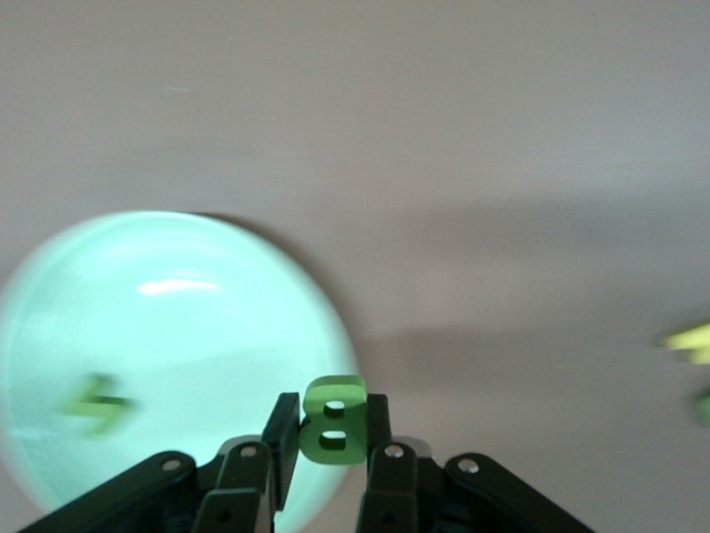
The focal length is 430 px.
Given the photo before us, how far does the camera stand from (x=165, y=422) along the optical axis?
25.6 centimetres

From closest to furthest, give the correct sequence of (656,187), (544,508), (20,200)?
(544,508) → (656,187) → (20,200)

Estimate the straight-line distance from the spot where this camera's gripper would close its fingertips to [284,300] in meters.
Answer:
0.091

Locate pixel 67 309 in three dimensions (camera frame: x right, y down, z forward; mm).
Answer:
(-169, 22, 248)

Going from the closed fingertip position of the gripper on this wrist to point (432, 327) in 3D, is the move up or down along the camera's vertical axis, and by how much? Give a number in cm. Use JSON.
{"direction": "up", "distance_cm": 3.1}

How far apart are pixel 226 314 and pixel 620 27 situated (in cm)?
26.0

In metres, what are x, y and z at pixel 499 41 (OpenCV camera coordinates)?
(0.074, -0.121, 0.224)

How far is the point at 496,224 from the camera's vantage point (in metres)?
0.235

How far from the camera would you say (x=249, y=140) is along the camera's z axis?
0.238m

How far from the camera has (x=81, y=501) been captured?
0.096 metres

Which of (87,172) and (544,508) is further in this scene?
(87,172)

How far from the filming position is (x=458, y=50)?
22.6 cm

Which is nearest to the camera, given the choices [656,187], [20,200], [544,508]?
[544,508]

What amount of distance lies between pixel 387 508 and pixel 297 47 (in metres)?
0.225

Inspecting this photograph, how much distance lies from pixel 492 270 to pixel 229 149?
6.34 inches

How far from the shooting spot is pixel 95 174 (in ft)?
0.804

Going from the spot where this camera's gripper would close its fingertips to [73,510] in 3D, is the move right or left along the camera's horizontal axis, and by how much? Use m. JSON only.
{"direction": "left", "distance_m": 0.051}

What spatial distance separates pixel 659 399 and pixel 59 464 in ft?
1.146

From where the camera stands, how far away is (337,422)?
15.4cm

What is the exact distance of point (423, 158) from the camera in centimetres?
23.4

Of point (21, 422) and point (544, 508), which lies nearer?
point (544, 508)

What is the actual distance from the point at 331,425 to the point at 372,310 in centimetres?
9.8

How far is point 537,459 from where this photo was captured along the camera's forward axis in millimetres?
250

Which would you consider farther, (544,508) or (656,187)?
(656,187)

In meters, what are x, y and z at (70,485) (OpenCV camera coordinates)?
(-0.169, 0.126, 0.250)

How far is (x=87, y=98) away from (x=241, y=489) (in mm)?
241

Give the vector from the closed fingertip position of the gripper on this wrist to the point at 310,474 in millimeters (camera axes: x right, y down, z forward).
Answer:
(-16, 49, 71)
